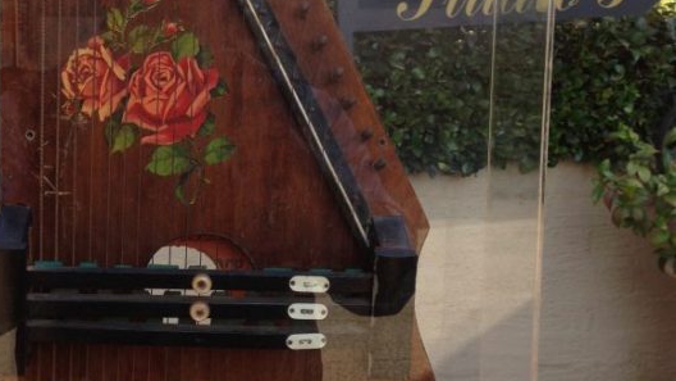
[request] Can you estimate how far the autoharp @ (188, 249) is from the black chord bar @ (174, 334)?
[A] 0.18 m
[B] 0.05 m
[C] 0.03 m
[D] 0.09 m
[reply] B
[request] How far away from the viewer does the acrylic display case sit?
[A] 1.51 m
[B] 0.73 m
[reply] B
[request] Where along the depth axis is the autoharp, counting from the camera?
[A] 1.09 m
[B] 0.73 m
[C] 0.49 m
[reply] B
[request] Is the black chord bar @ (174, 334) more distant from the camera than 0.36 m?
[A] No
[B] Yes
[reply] B
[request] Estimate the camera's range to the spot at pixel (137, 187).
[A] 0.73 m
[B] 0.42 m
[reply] A
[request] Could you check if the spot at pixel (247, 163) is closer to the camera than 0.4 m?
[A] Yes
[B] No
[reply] B
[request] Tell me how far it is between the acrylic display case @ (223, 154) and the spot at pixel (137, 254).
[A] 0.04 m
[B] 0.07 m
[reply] B
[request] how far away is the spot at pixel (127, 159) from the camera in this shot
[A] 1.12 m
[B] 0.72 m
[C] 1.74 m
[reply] B
